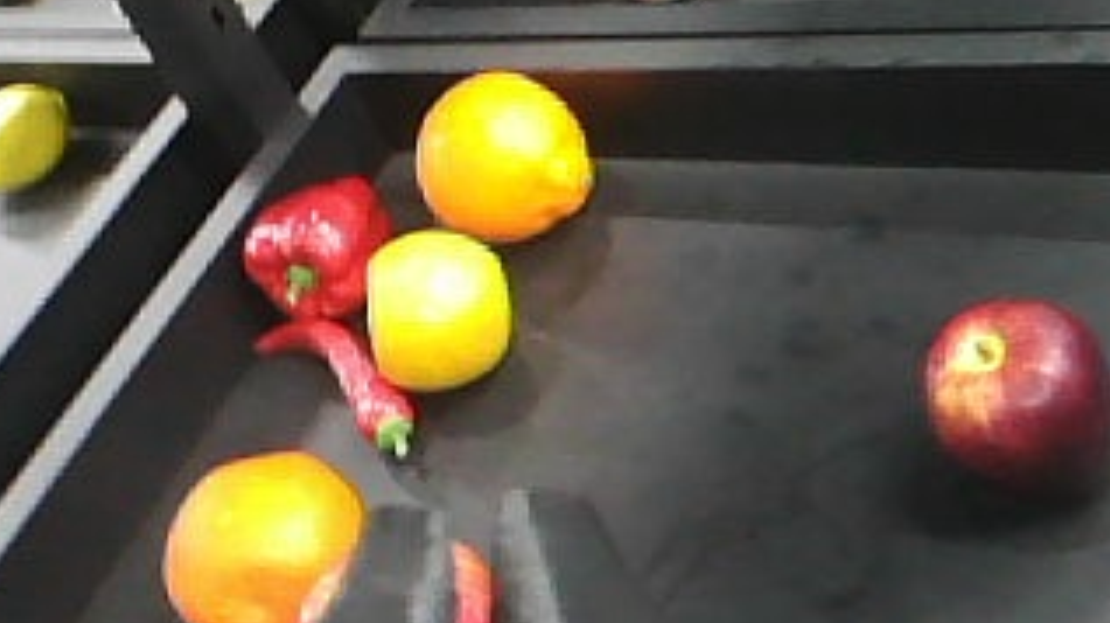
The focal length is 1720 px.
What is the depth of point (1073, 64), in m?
0.81
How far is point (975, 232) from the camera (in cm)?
85.4
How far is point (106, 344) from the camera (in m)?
1.06
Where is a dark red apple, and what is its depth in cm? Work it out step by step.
Position in the image: (1020, 390)
Opposite edges: (1022, 299), (1022, 491)
Size in pixels = 491 − 299 = 192 px
Physical size ≈ 7.7 cm
Depth = focal length × physical size ÷ size in pixels = 1720 × 7.7 ÷ 192 = 69.0 cm
